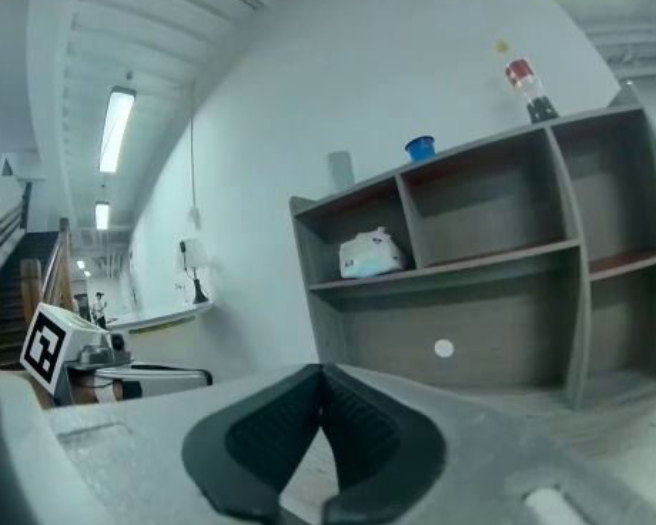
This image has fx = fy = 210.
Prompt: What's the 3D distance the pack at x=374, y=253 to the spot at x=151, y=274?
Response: 114.6 inches.

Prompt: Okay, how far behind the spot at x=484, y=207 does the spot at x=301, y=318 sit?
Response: 14.3 inches.

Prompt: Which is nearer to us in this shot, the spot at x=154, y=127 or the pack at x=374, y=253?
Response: The pack at x=374, y=253.

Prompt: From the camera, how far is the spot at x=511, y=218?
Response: 15.8 inches.

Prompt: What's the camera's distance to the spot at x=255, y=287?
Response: 37.4 inches.

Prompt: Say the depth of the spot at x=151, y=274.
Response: 88.3 inches.

